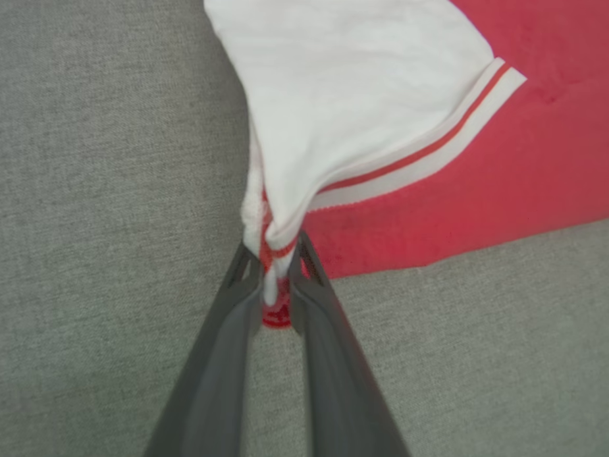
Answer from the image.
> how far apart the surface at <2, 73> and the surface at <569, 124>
About 264 mm apart.
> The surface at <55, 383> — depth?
Its depth is about 105 mm.
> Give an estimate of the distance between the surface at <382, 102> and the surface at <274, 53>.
approx 48 mm
